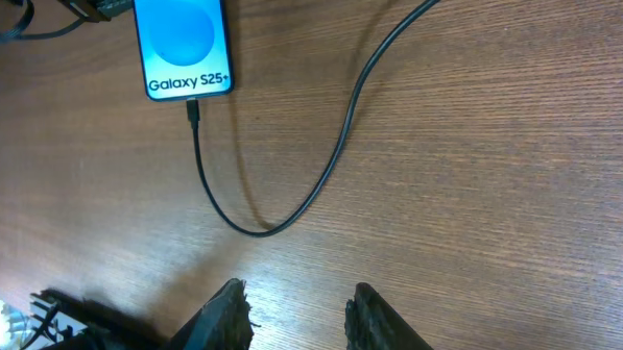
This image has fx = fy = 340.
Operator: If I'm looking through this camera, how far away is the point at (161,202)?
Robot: 36 cm
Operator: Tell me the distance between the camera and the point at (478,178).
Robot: 21 cm
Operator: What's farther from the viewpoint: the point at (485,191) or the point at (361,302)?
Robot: the point at (485,191)
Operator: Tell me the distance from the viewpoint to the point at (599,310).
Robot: 18 cm
